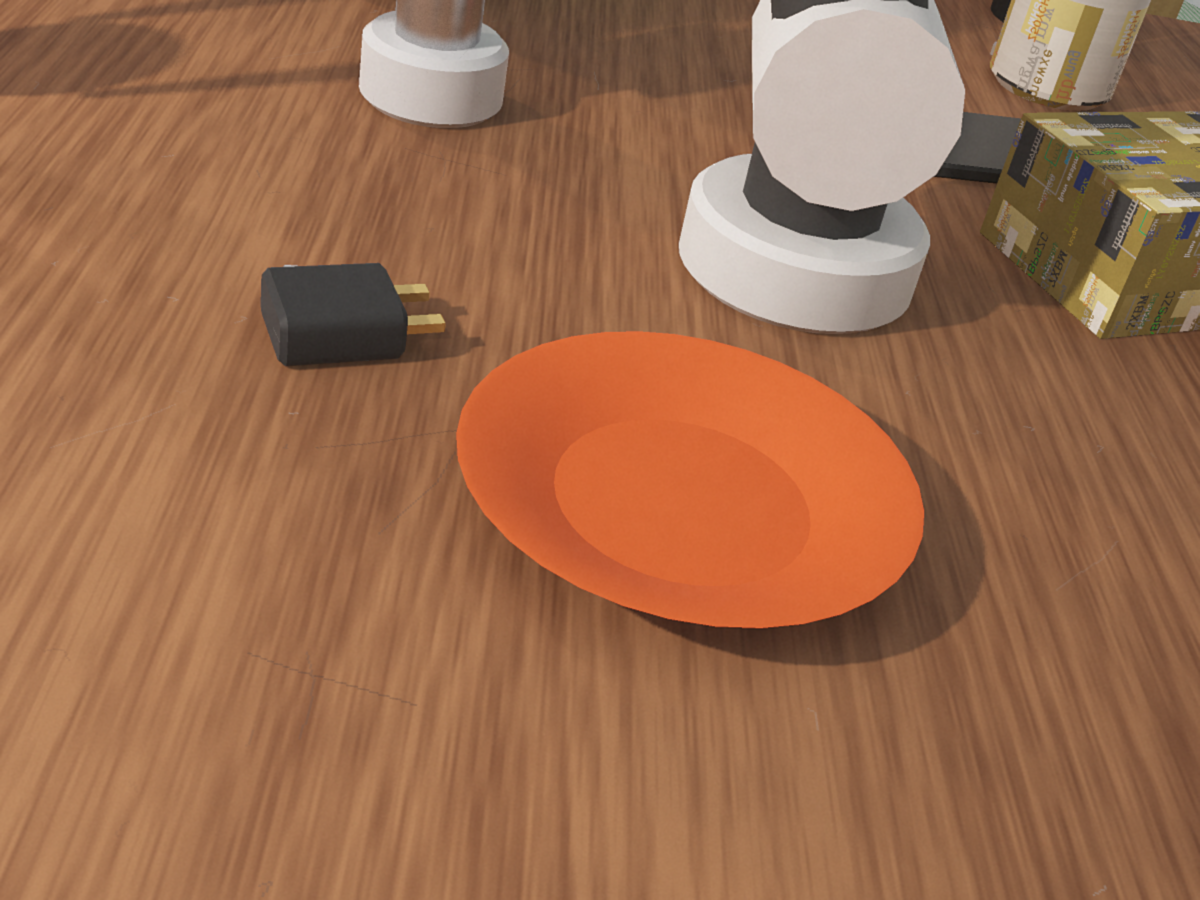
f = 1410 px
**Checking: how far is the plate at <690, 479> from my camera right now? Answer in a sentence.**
Its depth is about 49 cm.

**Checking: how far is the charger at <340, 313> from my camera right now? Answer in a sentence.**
Its depth is about 51 cm.

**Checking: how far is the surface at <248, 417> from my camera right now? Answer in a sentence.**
Its depth is about 48 cm.

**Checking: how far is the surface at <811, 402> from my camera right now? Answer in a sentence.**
Its depth is about 52 cm.

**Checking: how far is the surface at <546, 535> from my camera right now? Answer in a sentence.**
Its depth is about 44 cm.

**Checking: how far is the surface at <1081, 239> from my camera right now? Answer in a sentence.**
Its depth is about 63 cm.

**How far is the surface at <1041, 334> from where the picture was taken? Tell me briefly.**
Approximately 63 cm.

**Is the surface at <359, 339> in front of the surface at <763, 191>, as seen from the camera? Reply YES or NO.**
YES

